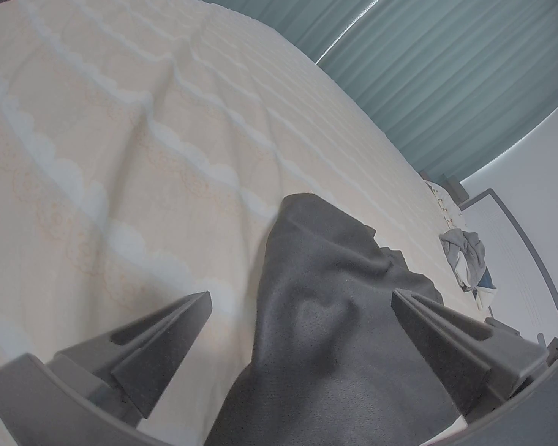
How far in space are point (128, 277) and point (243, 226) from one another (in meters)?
0.075

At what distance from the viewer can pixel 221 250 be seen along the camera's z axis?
0.376 feet

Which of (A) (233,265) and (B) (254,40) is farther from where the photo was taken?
(B) (254,40)

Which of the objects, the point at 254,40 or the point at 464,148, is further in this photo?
the point at 464,148

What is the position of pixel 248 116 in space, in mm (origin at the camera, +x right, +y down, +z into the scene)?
(-36, -116, 198)

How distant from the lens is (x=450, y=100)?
990 mm

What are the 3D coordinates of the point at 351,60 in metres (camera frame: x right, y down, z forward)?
(0.501, -1.151, 1.059)

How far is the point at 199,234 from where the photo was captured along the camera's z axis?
0.360ft

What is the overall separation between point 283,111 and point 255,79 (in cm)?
7.6

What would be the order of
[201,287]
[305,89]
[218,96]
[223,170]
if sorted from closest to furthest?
[201,287] → [223,170] → [218,96] → [305,89]

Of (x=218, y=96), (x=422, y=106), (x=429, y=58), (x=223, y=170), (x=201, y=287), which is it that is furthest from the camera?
(x=422, y=106)

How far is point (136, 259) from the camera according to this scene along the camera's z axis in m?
0.084

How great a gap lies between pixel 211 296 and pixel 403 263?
0.859 feet

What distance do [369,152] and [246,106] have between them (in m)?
0.403

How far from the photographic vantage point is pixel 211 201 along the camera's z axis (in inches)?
4.90

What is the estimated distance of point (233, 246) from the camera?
12.1cm

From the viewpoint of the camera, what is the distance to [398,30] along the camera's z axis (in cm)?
79.6

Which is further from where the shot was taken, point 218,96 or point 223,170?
point 218,96

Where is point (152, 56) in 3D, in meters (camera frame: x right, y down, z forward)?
(-0.135, -0.163, 0.141)

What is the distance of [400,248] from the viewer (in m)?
0.291

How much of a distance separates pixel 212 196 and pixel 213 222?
1.9 centimetres

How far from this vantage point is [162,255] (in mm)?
92

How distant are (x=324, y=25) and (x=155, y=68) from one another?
1.504 m
